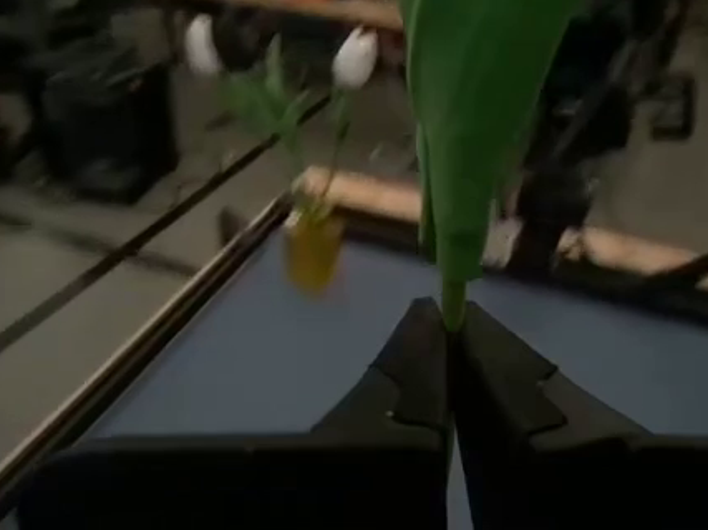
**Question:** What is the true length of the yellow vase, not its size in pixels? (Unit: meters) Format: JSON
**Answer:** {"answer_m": 0.107}

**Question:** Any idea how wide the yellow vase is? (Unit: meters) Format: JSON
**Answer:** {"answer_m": 0.063}

